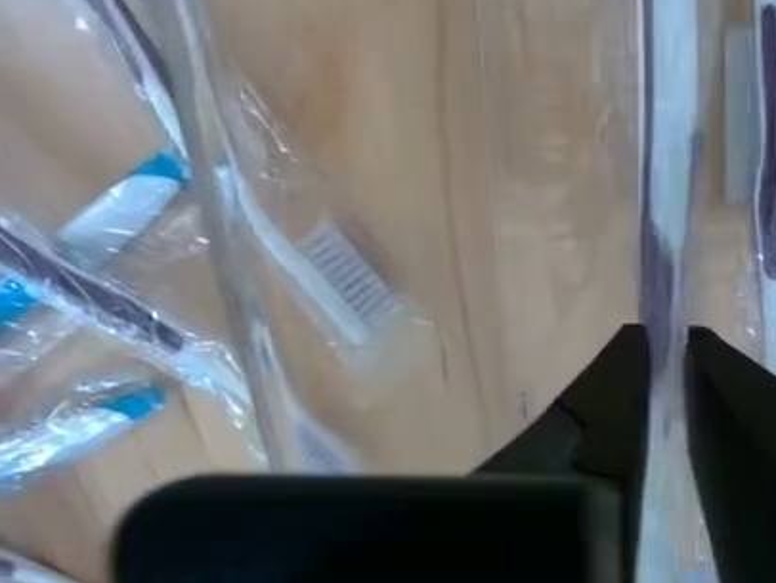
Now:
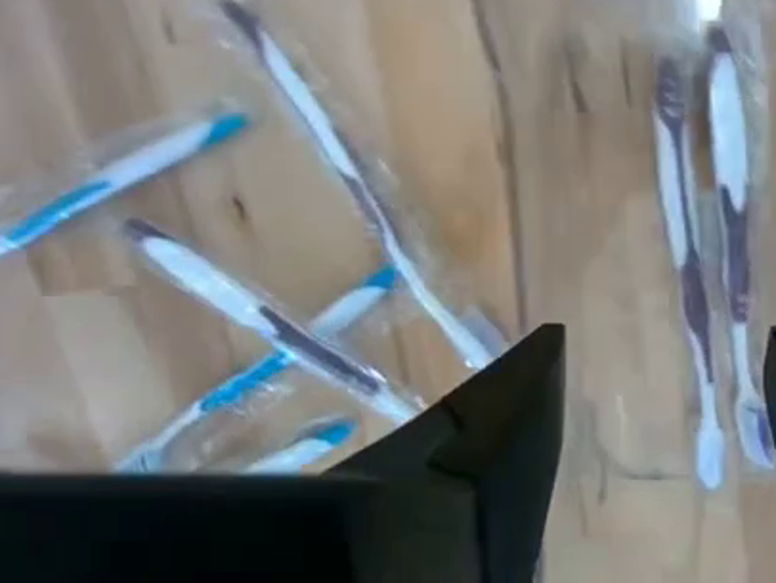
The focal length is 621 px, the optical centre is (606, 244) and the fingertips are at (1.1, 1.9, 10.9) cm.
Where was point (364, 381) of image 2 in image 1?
[162, 332]
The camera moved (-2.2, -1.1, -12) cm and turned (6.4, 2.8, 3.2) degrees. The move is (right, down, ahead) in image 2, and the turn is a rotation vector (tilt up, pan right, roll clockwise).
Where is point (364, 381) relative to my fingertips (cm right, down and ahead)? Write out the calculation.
Match in image 1: (162, 332)
Lens distortion: small
With the camera's turn undone = (162, 332) rotated by (-6.4, -2.8, -3.2) degrees = (110, 436)
Parallax in x = 110 - 364 = -254 px
Pixels from centre = 110 - 606 = -496 px
Depth = (focal length × move right - pixels from centre × move ahead) / parallax = (621 × (-2.2) - (-496) × (-12)) / (-254) = (-1366.2 - 5952) / (-254) = -7318.2 / (-254) = 28.8 cm
Right of the camera = (x - centre x) × depth / focal length = (364 - 606) × 28.8 / 621 = -11.2 cm
Down from the camera = (y - centre y) × depth / focal length = (381 - 244) × 28.8 / 621 = 6.4 cm
Offset = (right, down, depth) - fingertips = (-11.2, 6.4, 28.8) - (1.1, 1.9, 10.9) = (-12.3, 4.5, 17.9) cm
Between the fingers? no
